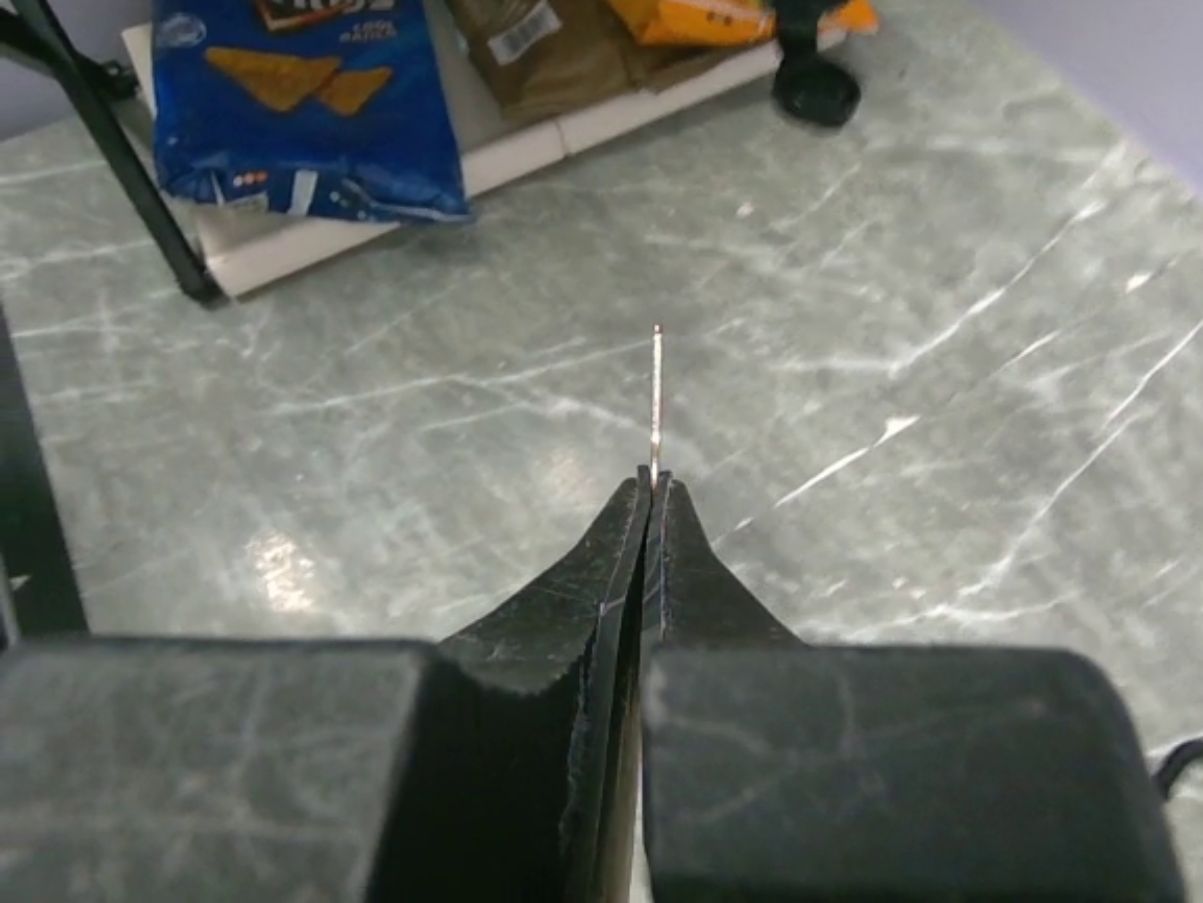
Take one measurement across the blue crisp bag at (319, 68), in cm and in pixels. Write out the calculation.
Actual size ~ 16.2 cm
Opposite edges: (155, 77), (436, 63)
Apparent size = sqrt((436 - 155)**2 + (77 - 63)**2) = 281 px
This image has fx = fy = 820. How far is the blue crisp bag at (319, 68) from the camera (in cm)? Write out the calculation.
Distance = focal length * actual size / apparent size = 820 * 16.2 / 281 = 47.3 cm
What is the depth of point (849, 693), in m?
0.032
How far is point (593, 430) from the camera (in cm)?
46.1
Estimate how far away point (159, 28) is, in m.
0.481
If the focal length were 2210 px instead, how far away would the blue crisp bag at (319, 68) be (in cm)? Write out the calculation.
Distance = focal length * actual size / apparent size = 2210 * 16.2 / 281 = 127.4 cm
